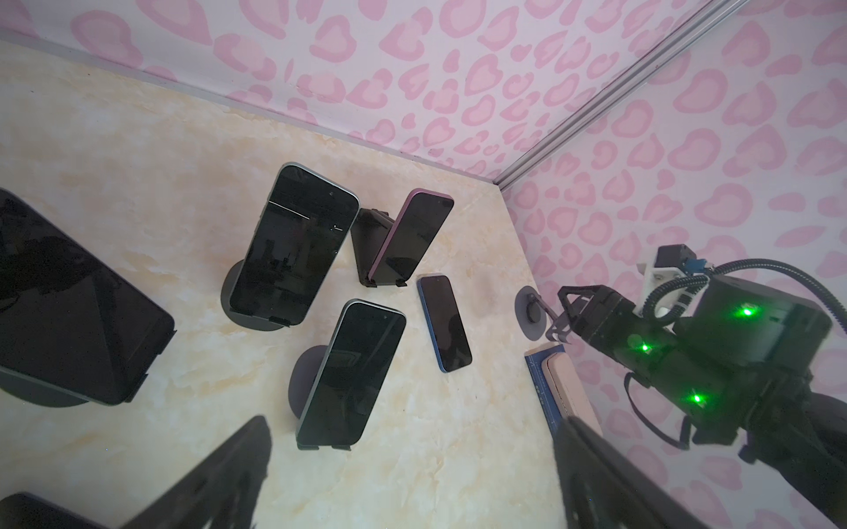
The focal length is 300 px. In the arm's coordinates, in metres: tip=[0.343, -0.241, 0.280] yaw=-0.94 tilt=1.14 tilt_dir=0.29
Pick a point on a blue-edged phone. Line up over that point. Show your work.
Blue-edged phone: pixel (445, 325)
Where the gripper would land: (240, 454)
Error right in the image ≈ 0.255 m
Error up in the image ≈ 0.169 m
Image right, in the arm's axes = (cos(yaw), sin(yaw)) = (cos(-0.94), sin(-0.94)) = (0.590, -0.808)
Image up, in the arm's axes = (-sin(yaw), cos(yaw)) = (0.808, 0.590)
Move = error right × image right + error up × image up = 0.255 × (0.590, -0.808) + 0.169 × (0.808, 0.590) = (0.287, -0.106) m
New position = tip + move = (0.343, -0.241) + (0.287, -0.106) = (0.630, -0.347) m
Distance to move = √(0.287² + (-0.106)²) = 0.306 m
Lined up before moving (within 0.02 m)? 0.306 ≥ 0.02, so no
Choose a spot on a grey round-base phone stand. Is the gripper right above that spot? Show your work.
Grey round-base phone stand: pixel (307, 366)
Where the gripper would land: (240, 454)
Error right in the image ≈ 0.047 m
Error up in the image ≈ 0.082 m
Image right, in the arm's axes = (cos(yaw), sin(yaw)) = (cos(-0.94), sin(-0.94)) = (0.590, -0.808)
Image up, in the arm's axes = (-sin(yaw), cos(yaw)) = (0.808, 0.590)
Move = error right × image right + error up × image up = 0.047 × (0.590, -0.808) + 0.082 × (0.808, 0.590) = (0.094, 0.010) m
New position = tip + move = (0.343, -0.241) + (0.094, 0.010) = (0.437, -0.231) m
Distance to move = √(0.094² + 0.010²) = 0.095 m
Lined up (within 0.02 m)? 0.095 ≥ 0.02, so no
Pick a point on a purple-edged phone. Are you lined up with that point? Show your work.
Purple-edged phone: pixel (428, 206)
Where the gripper would land: (240, 454)
Error right in the image ≈ 0.116 m
Error up in the image ≈ 0.242 m
Image right, in the arm's axes = (cos(yaw), sin(yaw)) = (cos(-0.94), sin(-0.94)) = (0.590, -0.808)
Image up, in the arm's axes = (-sin(yaw), cos(yaw)) = (0.808, 0.590)
Move = error right × image right + error up × image up = 0.116 × (0.590, -0.808) + 0.242 × (0.808, 0.590) = (0.264, 0.049) m
New position = tip + move = (0.343, -0.241) + (0.264, 0.049) = (0.607, -0.192) m
Distance to move = √(0.264² + 0.049²) = 0.269 m
Lined up (within 0.02 m)? 0.269 ≥ 0.02, so no
